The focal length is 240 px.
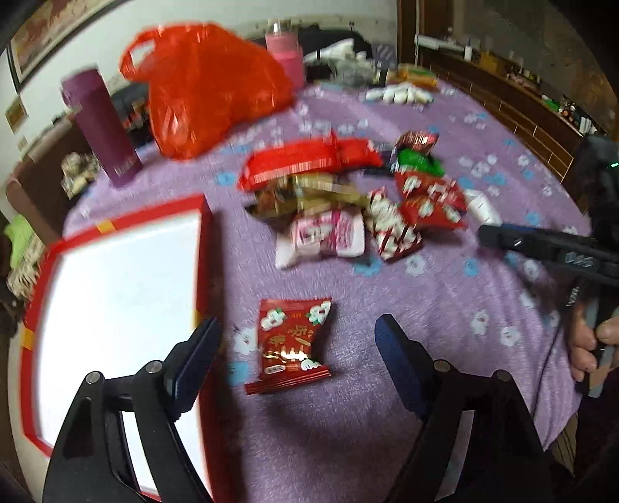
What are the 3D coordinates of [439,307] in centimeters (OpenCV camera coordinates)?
(10.7, 4.0, 15.4)

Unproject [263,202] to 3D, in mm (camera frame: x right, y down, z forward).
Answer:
(-26, -39, 176)

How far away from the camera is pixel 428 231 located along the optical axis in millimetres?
196

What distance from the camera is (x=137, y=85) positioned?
100.4 cm

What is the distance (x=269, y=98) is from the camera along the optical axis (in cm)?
32.9

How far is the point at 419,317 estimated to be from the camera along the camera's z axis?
0.152 meters

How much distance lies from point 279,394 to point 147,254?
17.9 centimetres

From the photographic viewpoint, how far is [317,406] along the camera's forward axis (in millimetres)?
126

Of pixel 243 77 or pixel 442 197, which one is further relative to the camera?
pixel 243 77

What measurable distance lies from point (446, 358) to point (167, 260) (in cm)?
24.4

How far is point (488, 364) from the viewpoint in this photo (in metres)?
0.119

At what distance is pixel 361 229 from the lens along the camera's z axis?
0.177 meters

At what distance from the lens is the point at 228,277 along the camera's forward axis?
18.9cm

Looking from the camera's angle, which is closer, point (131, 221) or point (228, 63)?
point (131, 221)

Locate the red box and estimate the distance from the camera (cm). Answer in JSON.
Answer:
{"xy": [116, 294], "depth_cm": 18.0}

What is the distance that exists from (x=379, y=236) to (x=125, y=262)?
0.808ft

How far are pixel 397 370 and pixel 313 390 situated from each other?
3.00 inches
